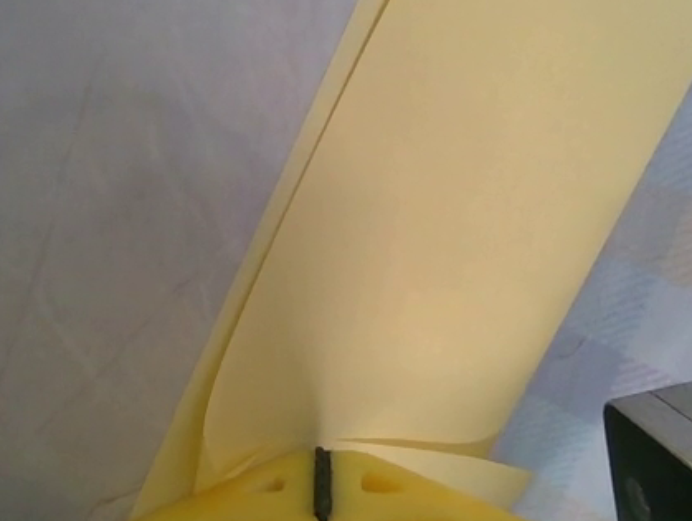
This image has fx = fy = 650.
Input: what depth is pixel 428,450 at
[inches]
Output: 5 inches
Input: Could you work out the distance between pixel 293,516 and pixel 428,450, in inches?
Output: 2 inches
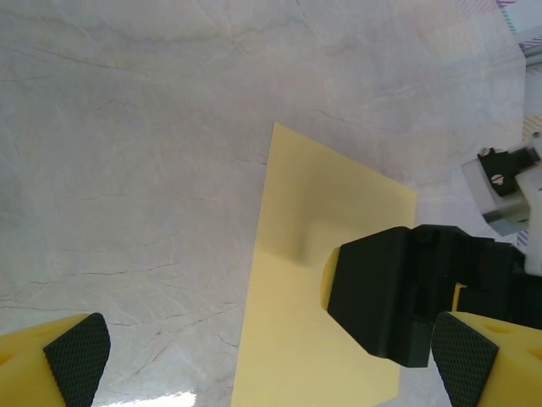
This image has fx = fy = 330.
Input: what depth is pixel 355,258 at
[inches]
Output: 7 inches
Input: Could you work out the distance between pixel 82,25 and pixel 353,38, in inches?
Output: 8 inches
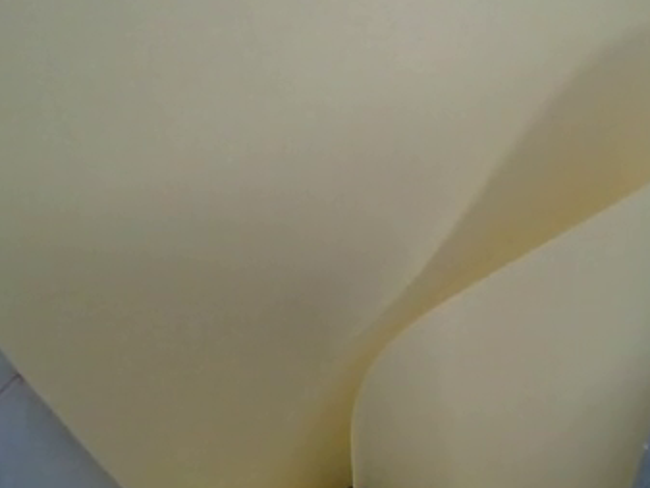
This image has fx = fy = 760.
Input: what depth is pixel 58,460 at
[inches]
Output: 3 inches
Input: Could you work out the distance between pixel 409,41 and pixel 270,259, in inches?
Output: 1 inch
